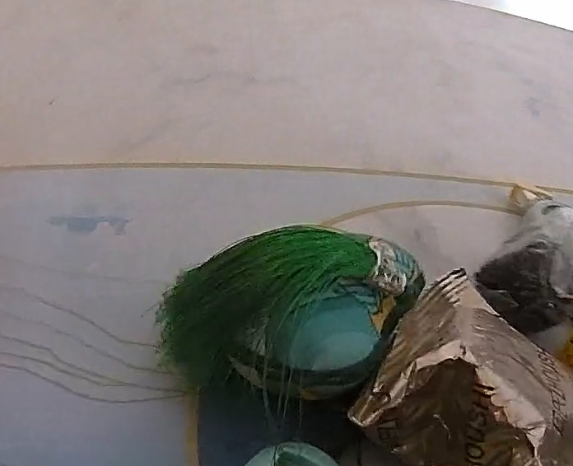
Input: What depth does the camera see the spot at (238,230) at?
Output: 25.2 cm.
Input: What depth does the camera see the spot at (253,255) at?
Output: 17.0 cm.
Input: What depth does the camera see the spot at (80,81) at?
Output: 34.1 cm.
Input: What depth does the camera see the spot at (538,63) at?
Output: 45.2 cm.
Input: What depth does the camera see the spot at (253,443) at?
Output: 17.8 cm.
Input: What depth does the camera see the spot at (265,144) at?
Output: 30.5 cm.
Input: Estimate the real-world distance between the spot at (80,81) and the spot at (253,443).
Output: 24.9 cm.
Input: Estimate how far from the lens the spot at (133,263) is.
Output: 23.2 cm.
